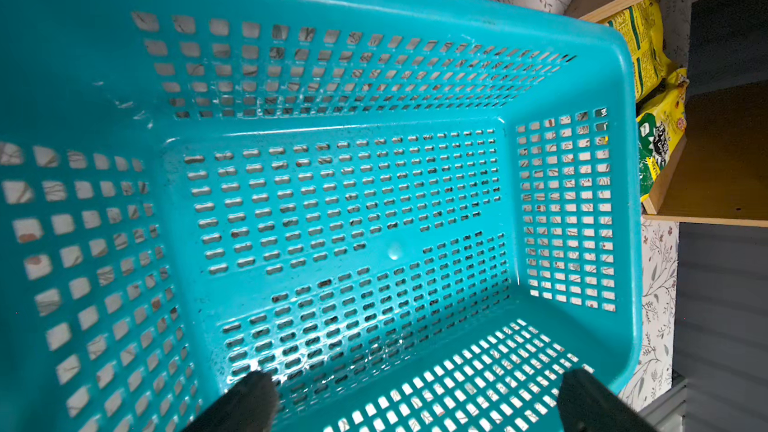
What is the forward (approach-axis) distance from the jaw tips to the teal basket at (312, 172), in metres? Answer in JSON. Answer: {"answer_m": 0.139}
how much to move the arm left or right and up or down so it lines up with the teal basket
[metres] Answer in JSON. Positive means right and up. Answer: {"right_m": -0.070, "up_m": 0.014}
